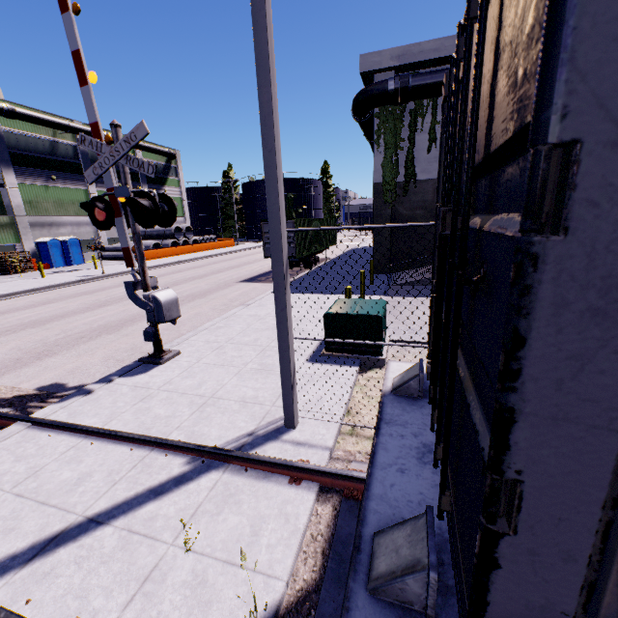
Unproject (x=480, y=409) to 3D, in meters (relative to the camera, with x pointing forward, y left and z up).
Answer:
(1.19, -0.66, -0.39)

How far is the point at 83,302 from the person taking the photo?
15.5 m

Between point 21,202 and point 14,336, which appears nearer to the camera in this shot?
point 14,336

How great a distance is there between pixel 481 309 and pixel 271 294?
13.0 metres

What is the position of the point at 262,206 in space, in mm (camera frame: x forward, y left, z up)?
(65938, 9994, 21945)

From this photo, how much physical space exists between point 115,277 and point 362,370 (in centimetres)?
2326

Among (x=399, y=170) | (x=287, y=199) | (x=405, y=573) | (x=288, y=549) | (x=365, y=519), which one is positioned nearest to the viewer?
(x=405, y=573)

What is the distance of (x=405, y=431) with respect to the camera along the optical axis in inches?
93.7

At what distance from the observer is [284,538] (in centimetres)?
313

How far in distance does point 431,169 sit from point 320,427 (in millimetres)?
15707

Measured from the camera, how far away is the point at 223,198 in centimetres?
6862

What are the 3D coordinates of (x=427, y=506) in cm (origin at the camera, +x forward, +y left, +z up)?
(147, -56, -94)

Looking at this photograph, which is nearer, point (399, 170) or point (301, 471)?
point (301, 471)

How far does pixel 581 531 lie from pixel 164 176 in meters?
54.8

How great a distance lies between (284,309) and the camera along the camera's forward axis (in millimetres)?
4258

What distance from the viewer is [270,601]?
8.57 feet

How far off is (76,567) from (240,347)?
538cm

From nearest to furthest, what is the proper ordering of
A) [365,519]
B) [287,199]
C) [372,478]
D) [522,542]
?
1. [522,542]
2. [365,519]
3. [372,478]
4. [287,199]

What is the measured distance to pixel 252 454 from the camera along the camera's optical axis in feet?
13.4

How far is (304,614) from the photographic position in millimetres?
2588

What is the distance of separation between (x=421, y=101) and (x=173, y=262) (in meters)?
24.4

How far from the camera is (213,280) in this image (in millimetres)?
20016

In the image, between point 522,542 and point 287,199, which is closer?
point 522,542
